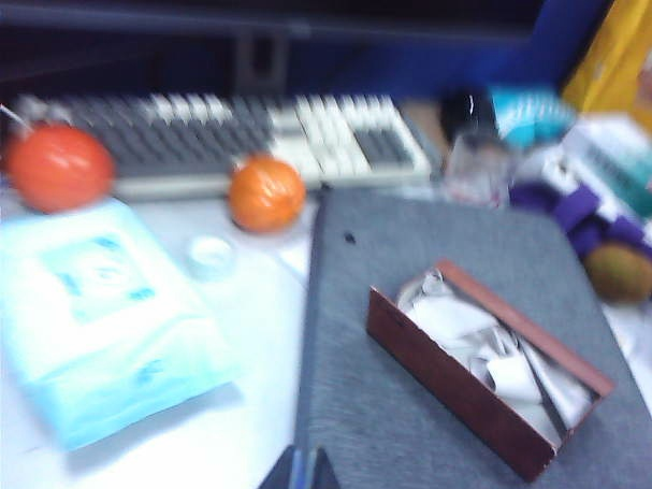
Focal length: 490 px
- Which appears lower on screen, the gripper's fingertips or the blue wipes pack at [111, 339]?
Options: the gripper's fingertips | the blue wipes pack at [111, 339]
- the gripper's fingertips
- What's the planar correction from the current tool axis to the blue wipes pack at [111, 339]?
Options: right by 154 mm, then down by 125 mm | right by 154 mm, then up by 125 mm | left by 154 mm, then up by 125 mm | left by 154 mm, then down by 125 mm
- left by 154 mm, then down by 125 mm
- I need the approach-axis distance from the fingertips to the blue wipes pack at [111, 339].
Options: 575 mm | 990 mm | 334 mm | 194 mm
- 194 mm
